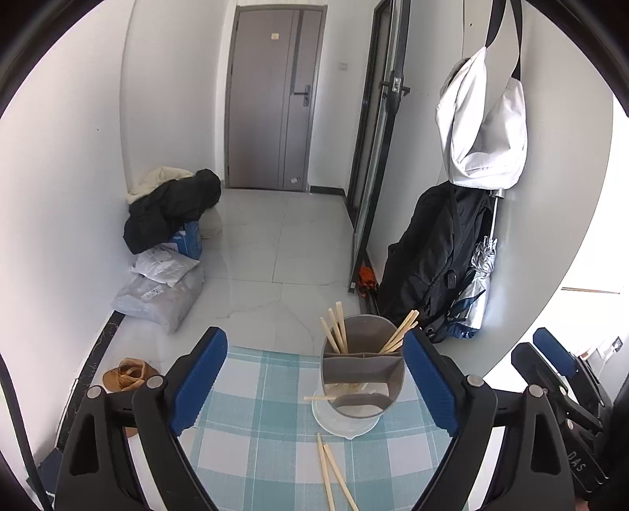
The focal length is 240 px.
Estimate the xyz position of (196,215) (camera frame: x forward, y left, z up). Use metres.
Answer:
(0.971, 0.519, 0.236)

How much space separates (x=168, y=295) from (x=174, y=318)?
0.106 meters

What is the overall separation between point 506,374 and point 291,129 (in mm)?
2315

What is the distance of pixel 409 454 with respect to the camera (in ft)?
0.927

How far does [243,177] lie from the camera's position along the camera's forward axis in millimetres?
2270

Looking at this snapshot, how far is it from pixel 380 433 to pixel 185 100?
1.950 m

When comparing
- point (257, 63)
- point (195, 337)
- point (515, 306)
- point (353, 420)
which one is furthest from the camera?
point (257, 63)

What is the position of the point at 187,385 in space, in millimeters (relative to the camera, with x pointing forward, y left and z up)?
(68, 43, -40)

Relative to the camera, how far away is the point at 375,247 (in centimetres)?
124.9

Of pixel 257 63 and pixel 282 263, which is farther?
pixel 257 63

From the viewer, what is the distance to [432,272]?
17.69 inches

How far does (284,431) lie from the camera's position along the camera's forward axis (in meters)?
0.315

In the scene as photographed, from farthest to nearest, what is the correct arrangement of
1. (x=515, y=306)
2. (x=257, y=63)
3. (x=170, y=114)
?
(x=257, y=63)
(x=170, y=114)
(x=515, y=306)

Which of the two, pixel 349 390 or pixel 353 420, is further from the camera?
pixel 349 390

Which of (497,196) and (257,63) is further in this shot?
(257,63)

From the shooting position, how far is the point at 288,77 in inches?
65.80

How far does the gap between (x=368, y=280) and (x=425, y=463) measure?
3.180 feet

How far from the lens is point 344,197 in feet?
7.484

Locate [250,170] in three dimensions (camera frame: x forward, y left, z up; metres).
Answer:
(2.233, 0.631, 0.977)

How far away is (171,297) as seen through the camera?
0.888m

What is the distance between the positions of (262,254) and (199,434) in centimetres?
119.0

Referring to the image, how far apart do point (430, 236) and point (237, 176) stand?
224.7cm

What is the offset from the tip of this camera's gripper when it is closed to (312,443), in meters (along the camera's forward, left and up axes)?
(0.171, 0.001, -0.233)

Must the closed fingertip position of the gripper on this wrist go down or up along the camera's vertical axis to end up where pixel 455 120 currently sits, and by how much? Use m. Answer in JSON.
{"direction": "up", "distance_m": 0.297}

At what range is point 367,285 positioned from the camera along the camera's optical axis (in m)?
1.169

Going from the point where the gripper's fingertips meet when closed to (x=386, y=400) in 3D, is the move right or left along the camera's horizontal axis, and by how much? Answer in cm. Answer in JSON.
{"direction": "right", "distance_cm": 9.3}

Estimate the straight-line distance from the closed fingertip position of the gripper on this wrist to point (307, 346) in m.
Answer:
0.852
